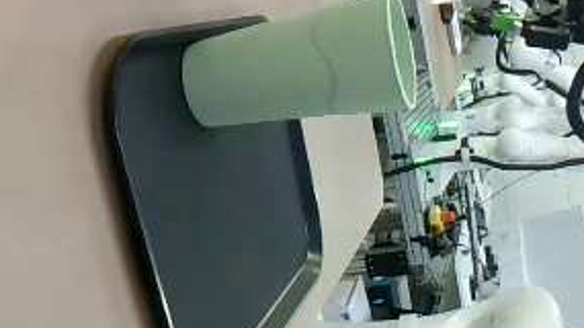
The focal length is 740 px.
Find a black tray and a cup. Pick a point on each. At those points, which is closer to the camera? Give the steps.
Black tray: pixel (222, 208), depth ≈ 56.9 cm
Cup: pixel (339, 56), depth ≈ 48.4 cm
Depths: 48.4 < 56.9
Closer: cup
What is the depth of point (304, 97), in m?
0.505
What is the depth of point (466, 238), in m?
2.838
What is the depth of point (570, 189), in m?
5.493
